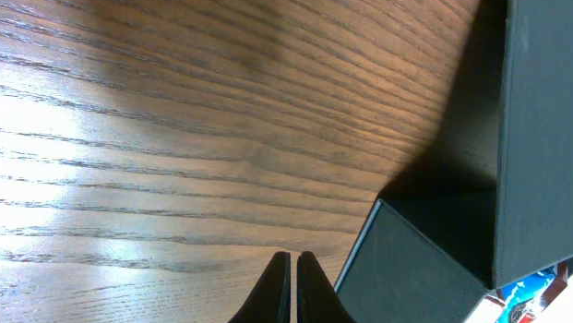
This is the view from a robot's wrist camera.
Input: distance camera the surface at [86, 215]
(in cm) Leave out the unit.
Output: 12.0
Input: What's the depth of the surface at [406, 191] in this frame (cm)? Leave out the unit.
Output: 21.9
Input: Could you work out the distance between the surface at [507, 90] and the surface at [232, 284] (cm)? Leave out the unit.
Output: 18.0
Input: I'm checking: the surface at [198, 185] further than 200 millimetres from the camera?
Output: no
